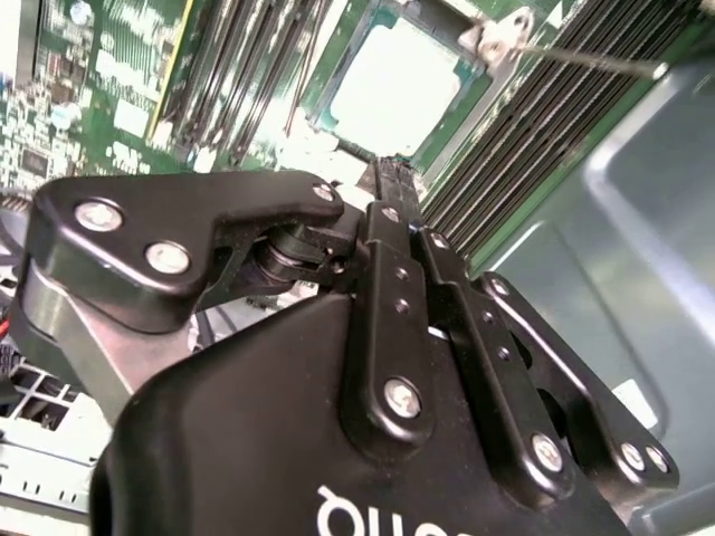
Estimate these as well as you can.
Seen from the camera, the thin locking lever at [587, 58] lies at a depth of 14cm.
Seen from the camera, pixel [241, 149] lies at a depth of 20cm.
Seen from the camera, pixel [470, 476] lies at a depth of 7cm.
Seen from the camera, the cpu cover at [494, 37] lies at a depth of 17cm.
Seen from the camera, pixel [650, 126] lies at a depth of 18cm.
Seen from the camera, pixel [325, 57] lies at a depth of 18cm.
